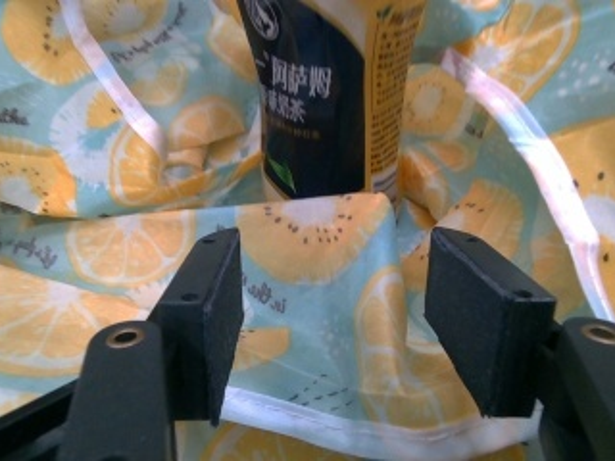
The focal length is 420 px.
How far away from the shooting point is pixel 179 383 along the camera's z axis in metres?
0.070

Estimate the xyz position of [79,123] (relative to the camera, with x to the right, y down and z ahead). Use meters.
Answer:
(-0.089, -0.042, 0.160)

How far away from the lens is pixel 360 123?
12.8 cm

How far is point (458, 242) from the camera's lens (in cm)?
9.2

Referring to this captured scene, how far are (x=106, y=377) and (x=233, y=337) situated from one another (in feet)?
0.116

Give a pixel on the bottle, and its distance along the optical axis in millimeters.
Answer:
[325,95], 120 millimeters

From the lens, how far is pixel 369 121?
12.8 cm

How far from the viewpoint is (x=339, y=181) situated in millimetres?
140

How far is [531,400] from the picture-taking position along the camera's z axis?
0.074 meters

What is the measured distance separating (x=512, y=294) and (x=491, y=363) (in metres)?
0.013

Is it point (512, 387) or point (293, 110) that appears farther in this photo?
point (293, 110)

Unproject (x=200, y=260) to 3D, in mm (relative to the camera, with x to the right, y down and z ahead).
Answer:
(-22, 6, 84)

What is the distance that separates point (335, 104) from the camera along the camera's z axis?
12.2 centimetres

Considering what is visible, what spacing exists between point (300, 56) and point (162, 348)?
0.085 m

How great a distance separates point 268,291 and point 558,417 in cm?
8.1

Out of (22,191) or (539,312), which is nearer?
(539,312)

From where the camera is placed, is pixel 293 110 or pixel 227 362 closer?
pixel 227 362

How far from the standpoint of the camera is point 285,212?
0.131 meters
